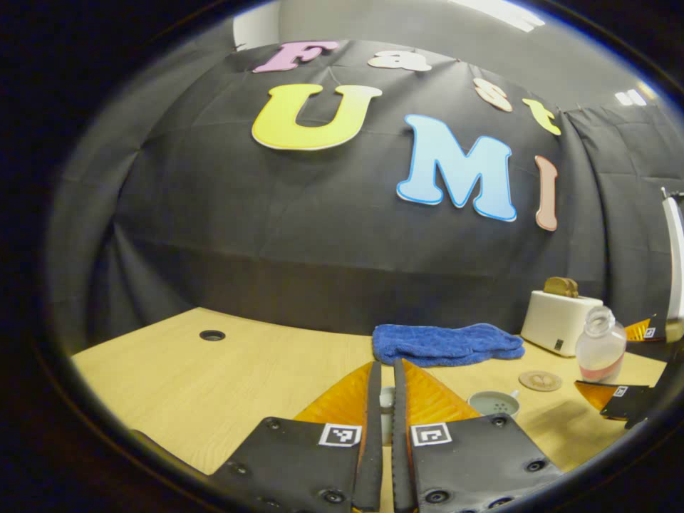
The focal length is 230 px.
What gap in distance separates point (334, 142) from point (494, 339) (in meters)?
0.713

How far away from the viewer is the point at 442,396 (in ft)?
0.249

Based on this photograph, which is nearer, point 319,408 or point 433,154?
point 319,408

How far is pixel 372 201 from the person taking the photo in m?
0.544

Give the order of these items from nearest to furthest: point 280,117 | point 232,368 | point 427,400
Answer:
point 427,400 < point 232,368 < point 280,117

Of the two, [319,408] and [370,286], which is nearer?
[319,408]

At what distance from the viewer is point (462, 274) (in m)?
0.541

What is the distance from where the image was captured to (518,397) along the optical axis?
0.211m

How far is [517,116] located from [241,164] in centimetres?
104.1

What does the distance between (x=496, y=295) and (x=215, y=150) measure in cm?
96.3

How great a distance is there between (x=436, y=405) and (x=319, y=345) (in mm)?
427

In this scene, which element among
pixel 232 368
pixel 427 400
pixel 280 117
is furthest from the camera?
pixel 280 117

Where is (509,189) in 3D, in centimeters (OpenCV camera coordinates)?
(50.8, -25.1, 54.1)

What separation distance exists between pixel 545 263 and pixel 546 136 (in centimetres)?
67.2

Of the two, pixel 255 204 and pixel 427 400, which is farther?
pixel 255 204

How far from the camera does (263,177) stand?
0.533 m

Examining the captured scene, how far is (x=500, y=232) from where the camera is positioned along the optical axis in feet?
1.773

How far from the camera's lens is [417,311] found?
546 millimetres

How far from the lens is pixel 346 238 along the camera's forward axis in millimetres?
542

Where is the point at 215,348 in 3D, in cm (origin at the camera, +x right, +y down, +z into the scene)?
(-25.3, 19.1, 35.6)

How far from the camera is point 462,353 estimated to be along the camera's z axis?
1.260ft

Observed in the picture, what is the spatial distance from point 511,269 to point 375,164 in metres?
0.527

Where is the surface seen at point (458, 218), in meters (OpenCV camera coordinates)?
(0.306, -0.119, 0.541)
